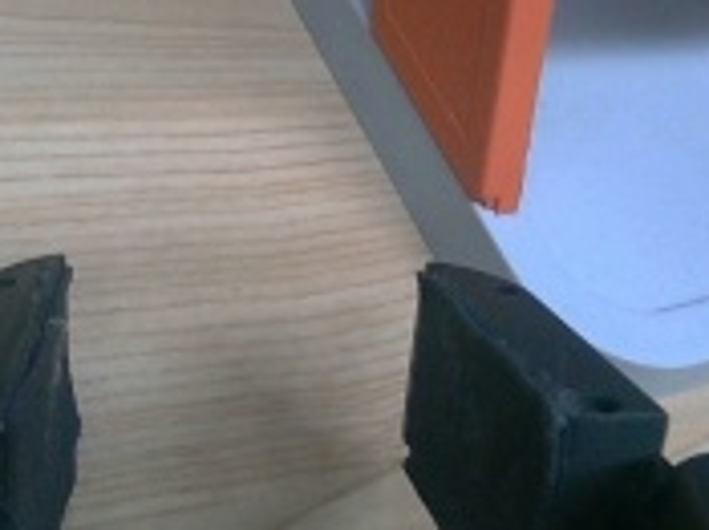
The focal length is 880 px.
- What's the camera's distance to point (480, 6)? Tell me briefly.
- Point (480, 6) has a depth from the camera of 129 millimetres.
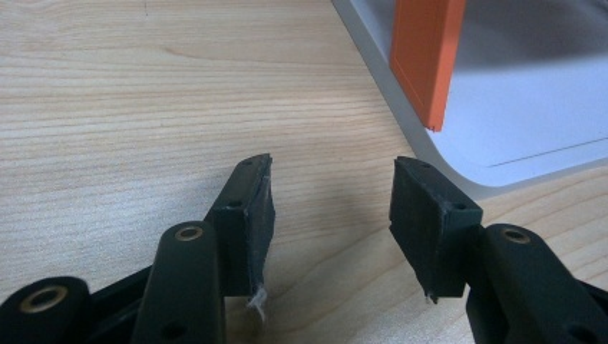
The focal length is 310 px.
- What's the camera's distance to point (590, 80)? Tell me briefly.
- Point (590, 80) has a depth from the camera of 182 millimetres.
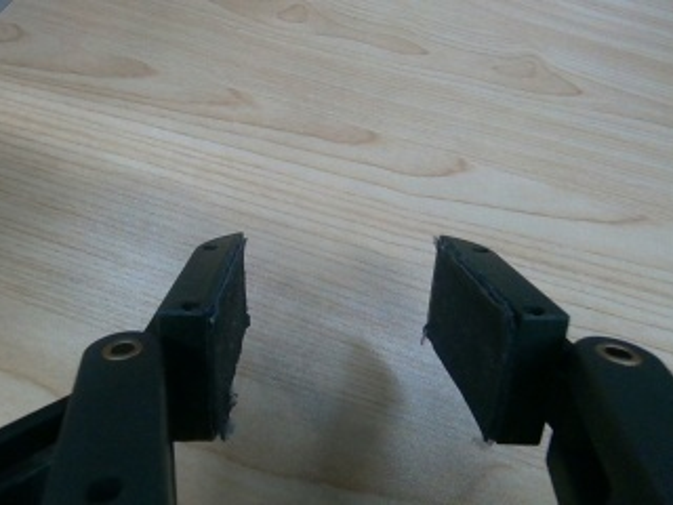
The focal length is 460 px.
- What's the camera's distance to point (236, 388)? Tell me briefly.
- Point (236, 388) has a depth from the camera of 111 millimetres.
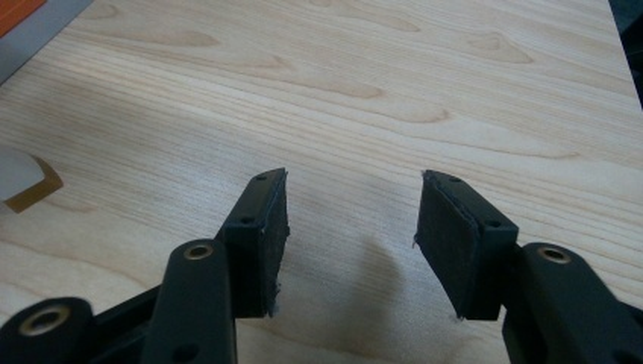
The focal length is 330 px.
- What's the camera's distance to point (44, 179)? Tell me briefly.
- Point (44, 179) has a depth from the camera of 108 millimetres.
